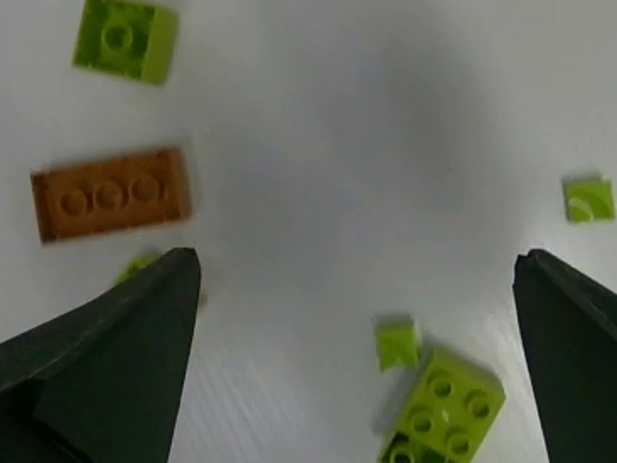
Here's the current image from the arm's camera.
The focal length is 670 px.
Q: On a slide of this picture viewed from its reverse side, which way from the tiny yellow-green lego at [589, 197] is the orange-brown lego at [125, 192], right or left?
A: right
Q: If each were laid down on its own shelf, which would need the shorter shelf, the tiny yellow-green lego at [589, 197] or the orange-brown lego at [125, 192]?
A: the tiny yellow-green lego
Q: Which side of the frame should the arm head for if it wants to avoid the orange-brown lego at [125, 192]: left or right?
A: right
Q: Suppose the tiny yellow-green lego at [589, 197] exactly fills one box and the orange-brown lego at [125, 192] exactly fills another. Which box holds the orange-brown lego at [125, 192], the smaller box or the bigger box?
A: the bigger box
